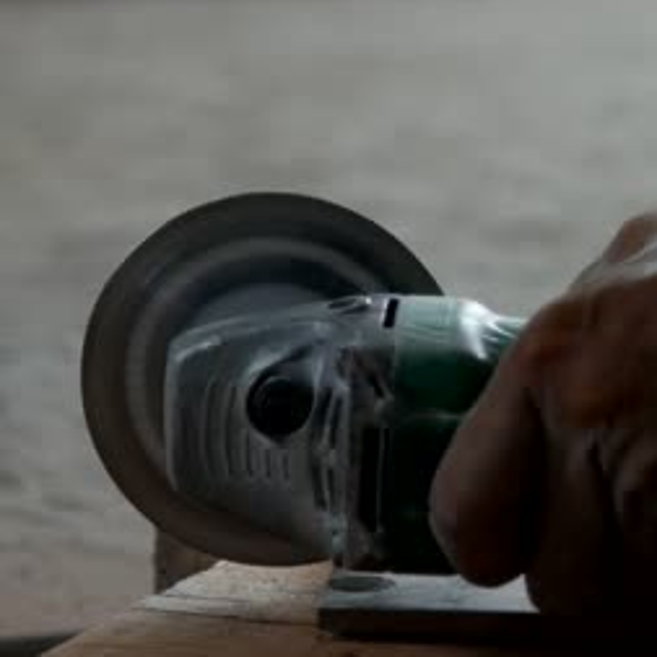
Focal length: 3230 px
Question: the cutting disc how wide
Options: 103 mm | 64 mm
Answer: 103 mm

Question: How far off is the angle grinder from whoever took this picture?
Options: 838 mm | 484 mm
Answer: 838 mm

